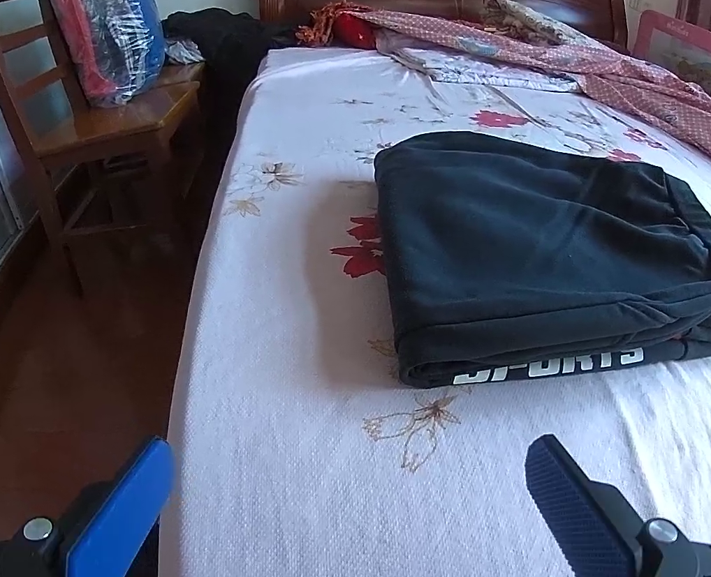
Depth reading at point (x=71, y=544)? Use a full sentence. Point (x=71, y=544) has a depth from the camera of 0.056 meters.
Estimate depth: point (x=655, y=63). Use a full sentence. From the lens, point (x=655, y=63) is about 1.515 meters away.
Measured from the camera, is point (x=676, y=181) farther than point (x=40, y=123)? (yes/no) No
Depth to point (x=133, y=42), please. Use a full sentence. The camera sees point (x=133, y=42) at a depth of 0.876 meters.
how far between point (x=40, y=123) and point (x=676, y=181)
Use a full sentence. In the real scene, point (x=40, y=123) and point (x=676, y=181) are separated by 1.400 meters, point to point.
